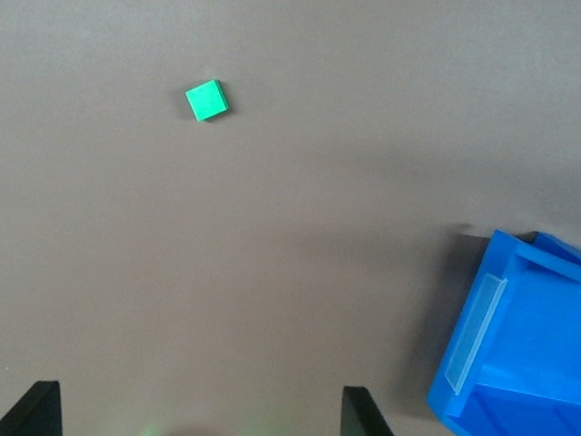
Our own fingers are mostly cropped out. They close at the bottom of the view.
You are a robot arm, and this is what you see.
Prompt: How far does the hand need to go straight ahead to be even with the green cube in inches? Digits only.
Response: 14.5

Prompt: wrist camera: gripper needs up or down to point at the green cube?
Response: up

